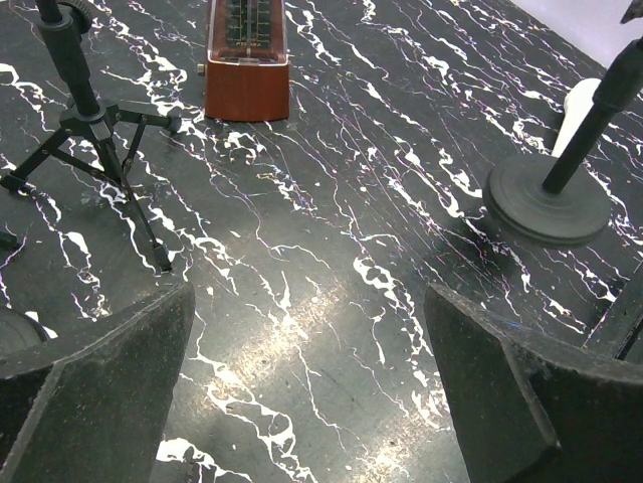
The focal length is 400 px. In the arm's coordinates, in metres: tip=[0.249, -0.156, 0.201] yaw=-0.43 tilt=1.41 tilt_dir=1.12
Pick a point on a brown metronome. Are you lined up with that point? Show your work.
Brown metronome: pixel (244, 70)
Where the gripper would land if lowered vertically: (269, 386)
Error right in the picture: about -0.048 m
Error up in the picture: about 0.283 m
Picture right, in the arm's axes = (cos(yaw), sin(yaw)) = (cos(-0.43), sin(-0.43)) = (0.909, -0.417)
Picture up, in the arm's axes = (-sin(yaw), cos(yaw)) = (0.417, 0.909)
Move = error right * picture right + error up * picture up = -0.048 * (0.909, -0.417) + 0.283 * (0.417, 0.909) = (0.074, 0.277) m
Goal = tip + move = (0.249, -0.156) + (0.074, 0.277) = (0.323, 0.121) m
Distance to move = sqrt(0.074^2 + 0.277^2) = 0.287 m
Lined up (within 0.02 m)? 0.287 >= 0.02, so no
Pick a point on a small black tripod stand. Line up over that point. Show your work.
Small black tripod stand: pixel (90, 118)
Where the gripper would land if lowered vertically: (269, 386)
Error right in the picture: about -0.147 m
Error up in the picture: about 0.159 m
Picture right, in the arm's axes = (cos(yaw), sin(yaw)) = (cos(-0.43), sin(-0.43)) = (0.909, -0.417)
Picture up, in the arm's axes = (-sin(yaw), cos(yaw)) = (0.417, 0.909)
Move = error right * picture right + error up * picture up = -0.147 * (0.909, -0.417) + 0.159 * (0.417, 0.909) = (-0.067, 0.206) m
Goal = tip + move = (0.249, -0.156) + (-0.067, 0.206) = (0.182, 0.050) m
Distance to move = sqrt((-0.067)^2 + 0.206^2) = 0.217 m
Lined up to begin with (within 0.02 m)? 0.217 >= 0.02, so no
